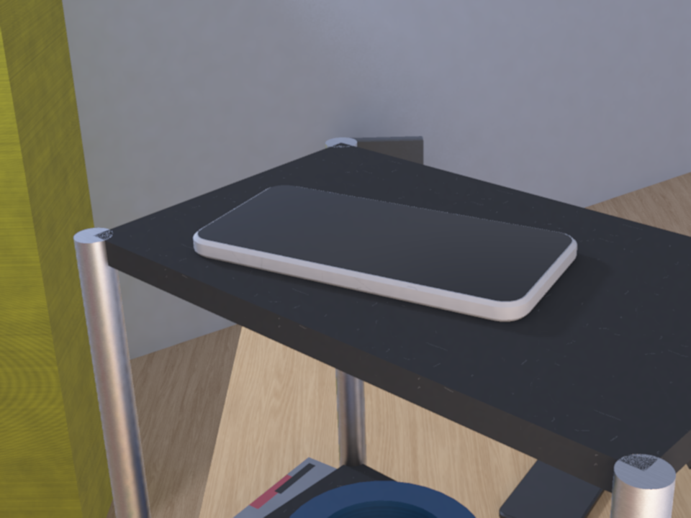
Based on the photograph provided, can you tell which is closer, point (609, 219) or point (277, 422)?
point (609, 219)

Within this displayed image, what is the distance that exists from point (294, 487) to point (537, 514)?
0.725 feet

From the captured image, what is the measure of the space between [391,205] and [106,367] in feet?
0.508

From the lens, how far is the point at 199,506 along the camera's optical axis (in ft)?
8.175

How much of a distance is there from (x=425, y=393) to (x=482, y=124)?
330.1 centimetres

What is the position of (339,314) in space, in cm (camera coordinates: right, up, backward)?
(-0.2, -2.1, -41.3)

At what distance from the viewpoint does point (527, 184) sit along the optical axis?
12.562 ft

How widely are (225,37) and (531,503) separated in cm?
219.3

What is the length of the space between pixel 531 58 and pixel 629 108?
1.886 ft

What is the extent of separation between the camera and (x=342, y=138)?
60.5 centimetres

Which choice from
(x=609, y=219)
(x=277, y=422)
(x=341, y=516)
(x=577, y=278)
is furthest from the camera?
(x=277, y=422)

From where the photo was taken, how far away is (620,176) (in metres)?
4.106

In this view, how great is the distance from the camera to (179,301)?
10.338ft

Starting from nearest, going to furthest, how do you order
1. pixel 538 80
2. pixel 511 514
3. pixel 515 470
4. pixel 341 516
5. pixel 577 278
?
pixel 577 278 → pixel 341 516 → pixel 511 514 → pixel 515 470 → pixel 538 80

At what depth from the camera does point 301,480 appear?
3.293 ft

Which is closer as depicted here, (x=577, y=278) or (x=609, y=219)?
(x=577, y=278)

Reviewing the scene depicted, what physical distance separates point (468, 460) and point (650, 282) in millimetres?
658

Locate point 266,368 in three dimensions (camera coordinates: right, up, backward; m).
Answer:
(-0.090, -0.125, -1.232)

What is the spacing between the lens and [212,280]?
0.444 metres

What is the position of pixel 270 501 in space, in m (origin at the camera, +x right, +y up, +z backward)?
(-0.068, -0.219, -0.977)

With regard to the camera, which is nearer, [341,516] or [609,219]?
[609,219]

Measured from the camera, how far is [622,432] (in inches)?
13.22

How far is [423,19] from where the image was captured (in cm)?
332.0
